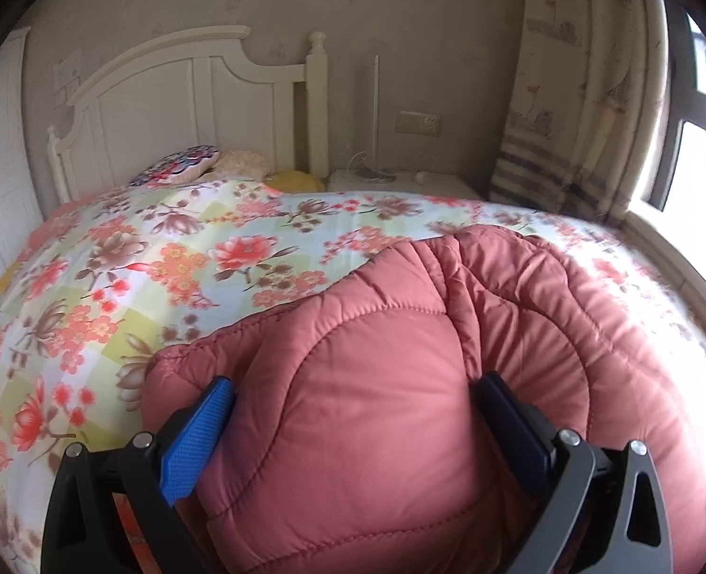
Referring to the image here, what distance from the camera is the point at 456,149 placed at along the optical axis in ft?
3.304

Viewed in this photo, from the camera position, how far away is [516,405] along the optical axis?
0.249 feet

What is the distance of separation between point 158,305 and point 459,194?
0.910 m

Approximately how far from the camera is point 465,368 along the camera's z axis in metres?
0.102

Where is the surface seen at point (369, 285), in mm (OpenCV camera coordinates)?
(7, -1, 122)

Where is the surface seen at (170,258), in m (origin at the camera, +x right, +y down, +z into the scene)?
(-0.199, -0.033, 0.273)

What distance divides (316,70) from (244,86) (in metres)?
0.270

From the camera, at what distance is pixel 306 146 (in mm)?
985

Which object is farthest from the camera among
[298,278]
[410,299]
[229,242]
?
[229,242]

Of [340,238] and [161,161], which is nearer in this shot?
[340,238]

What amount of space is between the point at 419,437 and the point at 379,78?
3.619 ft

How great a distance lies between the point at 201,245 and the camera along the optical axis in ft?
1.009

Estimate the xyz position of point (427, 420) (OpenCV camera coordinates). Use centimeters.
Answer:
(2.3, 4.2, 8.3)

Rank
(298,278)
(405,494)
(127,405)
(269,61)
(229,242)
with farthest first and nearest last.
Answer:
(269,61) > (229,242) > (298,278) > (127,405) > (405,494)

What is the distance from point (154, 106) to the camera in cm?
79.3

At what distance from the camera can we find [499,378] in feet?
0.296

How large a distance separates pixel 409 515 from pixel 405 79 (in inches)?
44.97

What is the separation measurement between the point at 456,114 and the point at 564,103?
0.439m

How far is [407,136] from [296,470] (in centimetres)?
112.5

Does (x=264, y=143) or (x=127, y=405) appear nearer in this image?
(x=127, y=405)

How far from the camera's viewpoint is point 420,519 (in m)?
0.063

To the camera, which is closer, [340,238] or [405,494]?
[405,494]

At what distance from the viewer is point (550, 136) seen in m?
0.648
